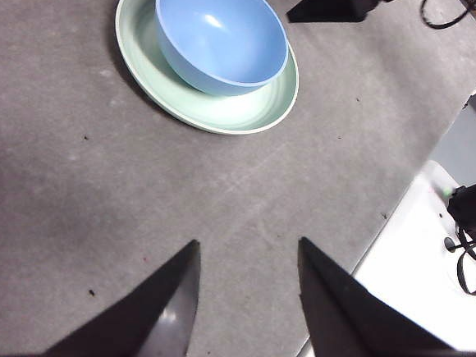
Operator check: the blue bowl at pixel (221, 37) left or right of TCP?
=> Going by the photo, left.
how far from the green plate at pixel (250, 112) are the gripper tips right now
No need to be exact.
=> The gap is 0.29 m.
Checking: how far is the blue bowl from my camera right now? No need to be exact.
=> It's about 0.43 m away.
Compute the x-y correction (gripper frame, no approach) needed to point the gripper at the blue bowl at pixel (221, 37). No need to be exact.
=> Move 0.03 m left and 0.05 m up.
